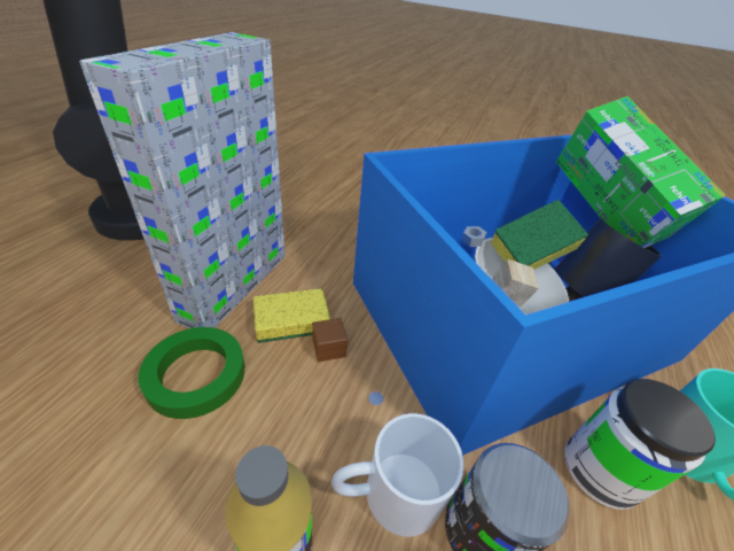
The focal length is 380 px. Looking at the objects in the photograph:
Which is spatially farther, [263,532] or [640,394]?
[640,394]

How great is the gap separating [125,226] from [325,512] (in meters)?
0.54

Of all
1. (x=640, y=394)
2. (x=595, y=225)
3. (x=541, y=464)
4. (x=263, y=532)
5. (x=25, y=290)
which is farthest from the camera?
(x=25, y=290)

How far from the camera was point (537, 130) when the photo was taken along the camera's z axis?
1270 mm

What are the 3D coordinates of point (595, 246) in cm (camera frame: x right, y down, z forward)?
(29.7, -3.8, 49.0)

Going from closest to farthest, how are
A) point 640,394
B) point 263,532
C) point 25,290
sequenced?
point 263,532
point 640,394
point 25,290

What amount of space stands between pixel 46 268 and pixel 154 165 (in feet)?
1.26

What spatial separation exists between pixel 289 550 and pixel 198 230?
0.33 metres

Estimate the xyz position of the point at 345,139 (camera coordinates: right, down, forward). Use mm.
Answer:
(-60, -384, 1064)

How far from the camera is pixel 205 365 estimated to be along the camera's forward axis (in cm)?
47.5

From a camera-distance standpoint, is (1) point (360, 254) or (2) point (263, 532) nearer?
(2) point (263, 532)

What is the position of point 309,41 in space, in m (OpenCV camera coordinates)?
(-0.313, -1.261, 2.037)

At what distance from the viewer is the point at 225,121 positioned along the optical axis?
41.3 cm

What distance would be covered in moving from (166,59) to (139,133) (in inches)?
2.82

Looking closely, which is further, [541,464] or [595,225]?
[595,225]

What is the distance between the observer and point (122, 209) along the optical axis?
634 millimetres

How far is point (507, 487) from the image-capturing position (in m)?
0.29

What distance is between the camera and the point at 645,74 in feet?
7.18

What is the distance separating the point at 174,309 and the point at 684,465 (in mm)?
565

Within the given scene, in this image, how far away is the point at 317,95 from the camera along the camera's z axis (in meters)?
1.34

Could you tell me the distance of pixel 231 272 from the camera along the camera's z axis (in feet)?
1.69

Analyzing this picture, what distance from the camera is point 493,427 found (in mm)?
396

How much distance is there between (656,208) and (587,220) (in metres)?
0.21
